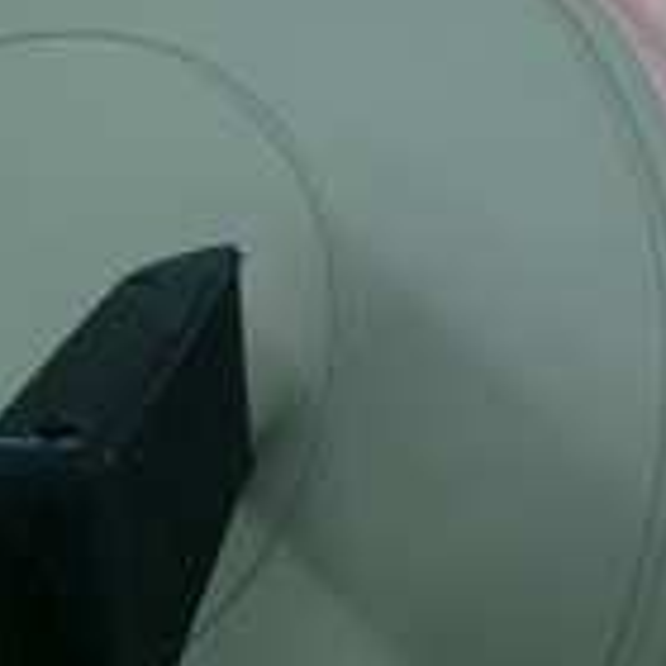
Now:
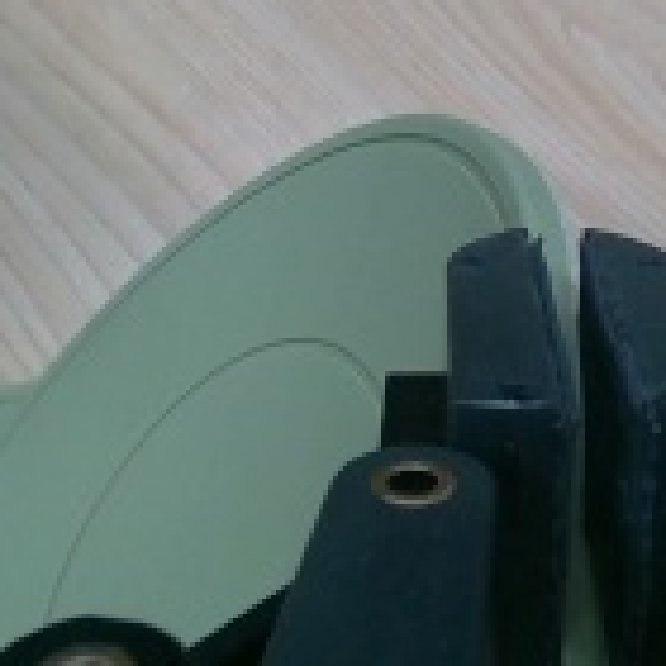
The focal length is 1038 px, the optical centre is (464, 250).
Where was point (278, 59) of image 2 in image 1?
out of view
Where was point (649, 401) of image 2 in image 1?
on the gripper
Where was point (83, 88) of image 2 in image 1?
out of view
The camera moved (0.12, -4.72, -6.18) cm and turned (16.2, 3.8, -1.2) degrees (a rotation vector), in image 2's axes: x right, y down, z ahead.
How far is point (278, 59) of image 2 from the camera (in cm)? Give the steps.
In image 1: out of view, so can't triangulate
Estimated depth ≈ 29.2 cm
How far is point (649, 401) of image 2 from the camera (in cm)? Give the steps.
In image 1: it moves with the camera, so can't triangulate
Estimated depth ≈ 7.7 cm
